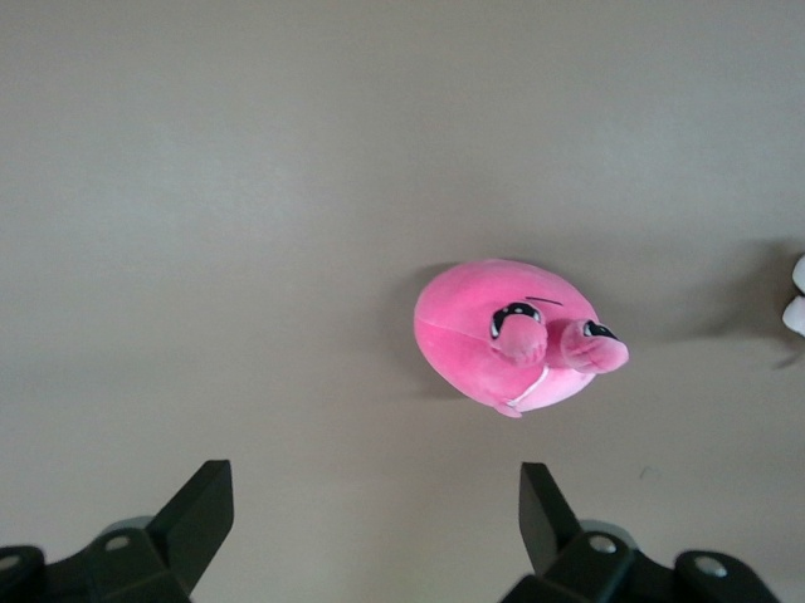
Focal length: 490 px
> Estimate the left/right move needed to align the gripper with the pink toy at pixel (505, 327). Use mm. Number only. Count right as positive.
88
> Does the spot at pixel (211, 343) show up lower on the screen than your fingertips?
no
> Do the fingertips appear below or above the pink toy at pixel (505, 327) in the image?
below
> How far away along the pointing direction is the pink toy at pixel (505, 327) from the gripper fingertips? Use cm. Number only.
22.5
